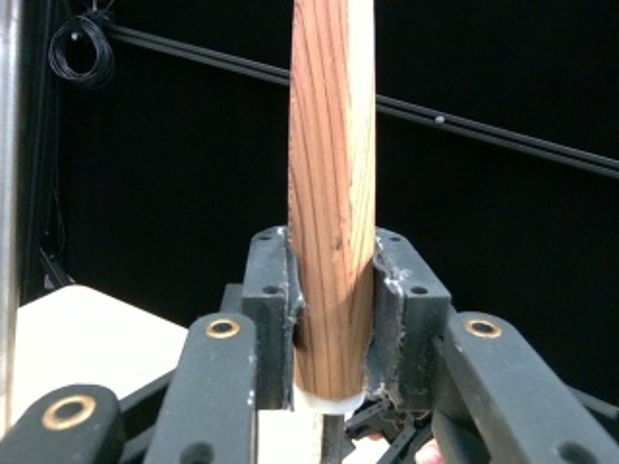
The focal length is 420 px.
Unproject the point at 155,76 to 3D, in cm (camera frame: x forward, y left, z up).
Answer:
(108.8, 40.6, 41.1)

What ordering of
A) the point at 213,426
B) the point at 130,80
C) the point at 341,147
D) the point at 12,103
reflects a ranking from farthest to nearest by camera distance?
the point at 130,80 → the point at 12,103 → the point at 341,147 → the point at 213,426

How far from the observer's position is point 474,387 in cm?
6.1

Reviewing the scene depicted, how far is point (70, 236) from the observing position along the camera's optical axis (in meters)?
1.257

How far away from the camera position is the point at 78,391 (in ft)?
0.188

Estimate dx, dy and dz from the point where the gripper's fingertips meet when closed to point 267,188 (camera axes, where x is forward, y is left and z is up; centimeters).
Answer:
(99.0, 11.6, 12.2)

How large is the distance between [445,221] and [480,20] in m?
0.459

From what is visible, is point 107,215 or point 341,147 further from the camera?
point 107,215

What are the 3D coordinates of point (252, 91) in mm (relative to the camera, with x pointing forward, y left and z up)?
(1051, 145, 353)

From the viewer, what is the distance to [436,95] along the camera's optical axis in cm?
99.0

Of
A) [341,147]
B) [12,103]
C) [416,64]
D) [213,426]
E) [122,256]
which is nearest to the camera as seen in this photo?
[213,426]

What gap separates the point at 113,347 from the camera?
52.0cm

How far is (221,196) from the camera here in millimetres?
1135

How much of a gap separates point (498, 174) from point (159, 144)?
87.2 cm

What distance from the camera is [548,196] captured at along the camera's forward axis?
39.42 inches

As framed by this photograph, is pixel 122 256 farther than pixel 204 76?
Yes

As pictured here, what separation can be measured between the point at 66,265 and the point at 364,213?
142.8cm

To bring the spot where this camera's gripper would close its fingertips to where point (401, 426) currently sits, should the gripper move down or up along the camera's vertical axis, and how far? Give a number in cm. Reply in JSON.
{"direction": "down", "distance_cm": 16.6}

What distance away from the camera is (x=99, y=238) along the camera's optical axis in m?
1.242

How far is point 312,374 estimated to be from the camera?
9.4 centimetres

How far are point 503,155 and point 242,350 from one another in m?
1.061

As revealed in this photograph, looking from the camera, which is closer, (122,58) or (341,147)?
(341,147)

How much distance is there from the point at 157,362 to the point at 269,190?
0.650 m

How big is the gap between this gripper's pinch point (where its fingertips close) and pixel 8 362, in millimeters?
129

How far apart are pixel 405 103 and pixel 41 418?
1.037 metres

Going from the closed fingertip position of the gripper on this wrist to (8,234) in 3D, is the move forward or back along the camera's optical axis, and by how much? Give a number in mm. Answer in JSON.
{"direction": "forward", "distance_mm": 20}

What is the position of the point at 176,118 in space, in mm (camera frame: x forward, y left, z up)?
(1105, 355, 302)
